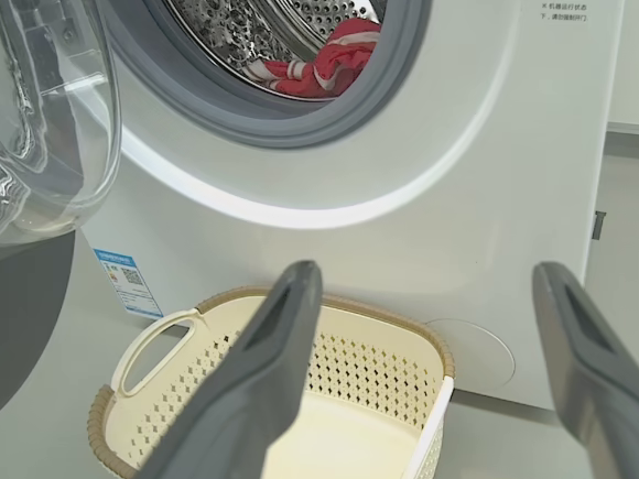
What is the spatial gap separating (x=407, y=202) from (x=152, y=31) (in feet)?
1.024

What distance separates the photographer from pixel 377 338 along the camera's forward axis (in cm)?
56.1

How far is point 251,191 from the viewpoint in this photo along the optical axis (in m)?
0.572

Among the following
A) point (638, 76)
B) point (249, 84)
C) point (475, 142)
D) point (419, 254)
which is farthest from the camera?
point (638, 76)

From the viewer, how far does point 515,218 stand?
1.426ft

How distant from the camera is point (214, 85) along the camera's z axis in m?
0.575

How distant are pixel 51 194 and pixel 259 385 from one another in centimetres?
29.0

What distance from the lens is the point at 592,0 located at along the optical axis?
326 mm

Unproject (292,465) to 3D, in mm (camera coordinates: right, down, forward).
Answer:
(-30, 248, 587)

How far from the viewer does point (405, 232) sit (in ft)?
1.621

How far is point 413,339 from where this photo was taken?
52.9cm

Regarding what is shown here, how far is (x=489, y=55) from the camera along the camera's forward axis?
0.389m

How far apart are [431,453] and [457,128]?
10.76 inches

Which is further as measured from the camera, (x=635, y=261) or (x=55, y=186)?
(x=635, y=261)

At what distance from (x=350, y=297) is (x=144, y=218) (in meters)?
0.256

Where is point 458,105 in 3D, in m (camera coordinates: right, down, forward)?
(0.110, -0.108, 0.420)

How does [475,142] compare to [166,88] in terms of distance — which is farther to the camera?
[166,88]

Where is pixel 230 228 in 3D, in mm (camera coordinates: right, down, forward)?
(-93, -12, 595)

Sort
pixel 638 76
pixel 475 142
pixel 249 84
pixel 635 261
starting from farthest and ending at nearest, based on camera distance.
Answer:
pixel 638 76 > pixel 635 261 > pixel 249 84 > pixel 475 142

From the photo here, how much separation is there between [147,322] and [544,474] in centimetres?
59.1

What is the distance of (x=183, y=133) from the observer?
57.3 cm

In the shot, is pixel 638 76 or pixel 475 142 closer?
pixel 475 142

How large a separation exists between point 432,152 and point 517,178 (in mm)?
77
